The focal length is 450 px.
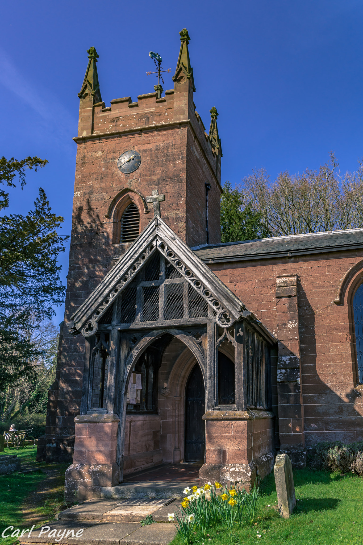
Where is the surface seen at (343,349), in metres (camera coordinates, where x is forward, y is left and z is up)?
(12.38, -4.52, -2.15)

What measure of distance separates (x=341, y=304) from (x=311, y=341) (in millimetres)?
1343

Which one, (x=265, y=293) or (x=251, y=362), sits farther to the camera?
(x=265, y=293)

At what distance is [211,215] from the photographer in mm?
21594

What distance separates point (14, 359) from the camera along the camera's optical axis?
52.0 ft

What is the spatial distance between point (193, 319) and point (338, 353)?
212 inches

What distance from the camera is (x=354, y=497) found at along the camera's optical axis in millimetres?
7844

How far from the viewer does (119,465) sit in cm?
924

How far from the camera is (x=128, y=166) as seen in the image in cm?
1839

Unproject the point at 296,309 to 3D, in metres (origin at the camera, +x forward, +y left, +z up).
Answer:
(12.62, -3.27, -1.04)

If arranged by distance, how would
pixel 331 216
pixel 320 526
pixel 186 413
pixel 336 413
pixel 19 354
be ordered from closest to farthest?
pixel 320 526 → pixel 336 413 → pixel 186 413 → pixel 19 354 → pixel 331 216

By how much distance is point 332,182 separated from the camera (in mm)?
30234

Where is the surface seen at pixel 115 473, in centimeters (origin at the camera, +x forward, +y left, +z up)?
(897, 134, -405)

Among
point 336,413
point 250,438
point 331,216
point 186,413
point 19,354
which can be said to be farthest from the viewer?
point 331,216

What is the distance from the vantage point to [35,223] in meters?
17.0

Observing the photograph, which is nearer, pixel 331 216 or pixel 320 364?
pixel 320 364

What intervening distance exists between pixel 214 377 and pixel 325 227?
2284cm

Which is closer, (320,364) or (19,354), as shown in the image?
(320,364)

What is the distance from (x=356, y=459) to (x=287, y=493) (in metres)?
4.72

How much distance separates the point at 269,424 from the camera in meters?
11.3

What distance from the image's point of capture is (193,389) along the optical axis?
1442 cm

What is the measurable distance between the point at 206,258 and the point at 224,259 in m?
0.62

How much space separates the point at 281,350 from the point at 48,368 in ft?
102
